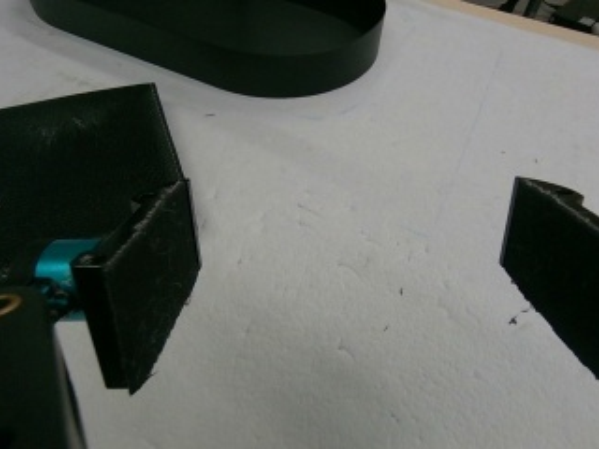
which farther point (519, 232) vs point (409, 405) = point (409, 405)
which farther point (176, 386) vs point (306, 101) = point (306, 101)
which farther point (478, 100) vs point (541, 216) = point (478, 100)
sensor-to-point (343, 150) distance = 0.23 m
